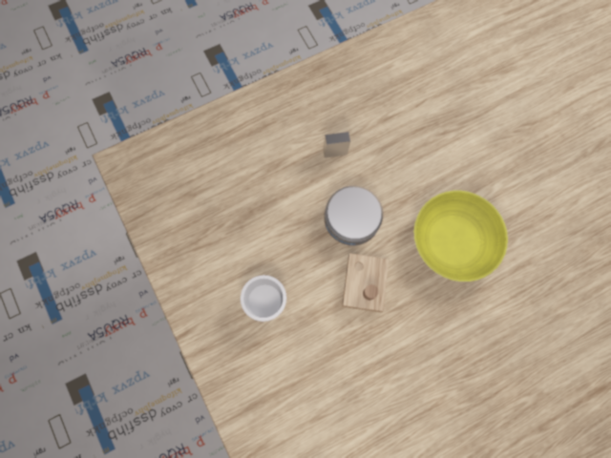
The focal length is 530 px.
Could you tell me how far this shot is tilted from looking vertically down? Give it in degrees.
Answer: 15
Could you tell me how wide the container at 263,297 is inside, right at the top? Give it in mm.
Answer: 54
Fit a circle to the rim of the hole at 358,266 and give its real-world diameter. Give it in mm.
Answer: 13
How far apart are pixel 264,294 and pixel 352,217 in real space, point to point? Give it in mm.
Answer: 169
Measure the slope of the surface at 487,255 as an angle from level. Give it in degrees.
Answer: 44
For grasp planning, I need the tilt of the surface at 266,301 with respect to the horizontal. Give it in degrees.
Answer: 0
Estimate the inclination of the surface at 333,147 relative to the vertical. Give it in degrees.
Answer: 2
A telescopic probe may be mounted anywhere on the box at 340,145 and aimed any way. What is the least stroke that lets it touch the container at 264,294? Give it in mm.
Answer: 208
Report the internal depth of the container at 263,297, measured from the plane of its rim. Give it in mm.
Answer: 38
